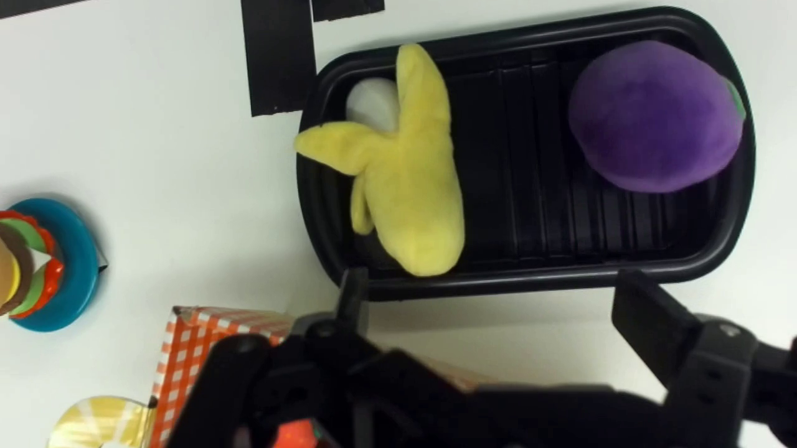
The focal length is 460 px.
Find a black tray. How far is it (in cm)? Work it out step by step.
Location: (517, 283)
Edge pixels: (515, 29), (535, 290)
Apparent size = √((535 - 515)² + (290 - 29)²) = 262 px
True size ≈ 15.1 cm
Depth = focal length · true size / apparent size = 460 · 15.1 / 262 = 26.5 cm
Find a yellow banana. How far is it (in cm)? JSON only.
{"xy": [417, 199], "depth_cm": 23.5}
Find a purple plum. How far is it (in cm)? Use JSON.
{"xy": [656, 118], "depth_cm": 19.1}
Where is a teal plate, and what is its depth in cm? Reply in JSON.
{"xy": [81, 267], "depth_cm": 33.1}
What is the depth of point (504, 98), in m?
0.284
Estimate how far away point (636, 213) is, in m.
0.274
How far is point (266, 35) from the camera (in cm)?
31.5
